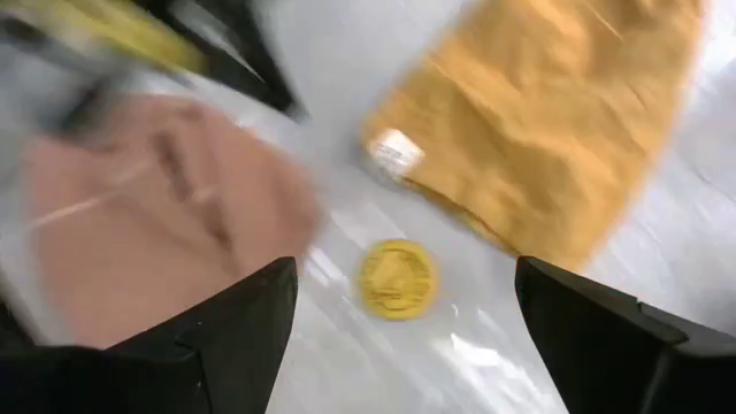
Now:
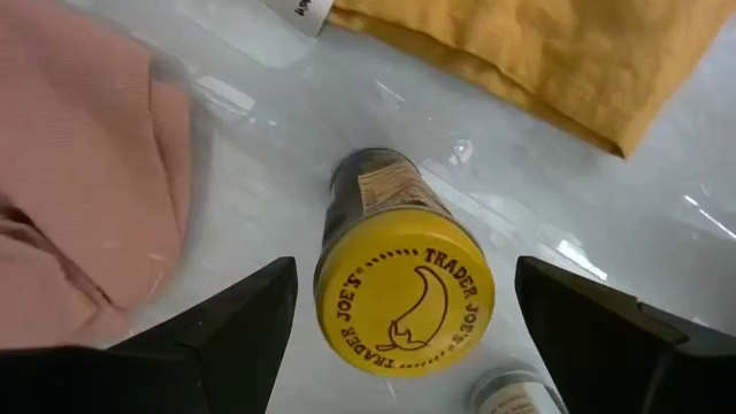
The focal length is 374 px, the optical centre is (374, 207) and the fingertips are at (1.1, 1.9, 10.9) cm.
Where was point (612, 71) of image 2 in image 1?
[544, 231]
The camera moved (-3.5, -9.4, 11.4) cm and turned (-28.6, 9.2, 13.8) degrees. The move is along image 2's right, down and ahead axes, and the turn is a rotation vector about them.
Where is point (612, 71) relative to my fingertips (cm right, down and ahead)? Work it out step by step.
Same point in image 1: (544, 231)
Lens distortion: small
Corrected for the turn = (544, 231) rotated by (28.6, -9.2, -13.8) degrees = (469, 0)
Shift in x = 469 − 612 = -143 px
Pixels from centre = 469 − 374 = 95 px
Depth = (focal length × move right − pixels from centre × move ahead) / shift = (374 × (-3.5) − 95 × 11.4) / (-143) = (-1309 − 1083) / (-143) = -2392 / (-143) = 16.7 cm
Right of the camera = (x − centre x) × depth / focal length = (612 − 374) × 16.7 / 374 = 10.6 cm
Down from the camera = (y − centre y) × depth / focal length = (71 − 207) × 16.7 / 374 = -6.1 cm
From the fingertips = (right, down, depth) − fingertips = (10.6, -6.1, 16.7) − (1.1, 1.9, 10.9) = (9.5, -8.0, 5.8) cm
Would closing now pinch that exact spot? no
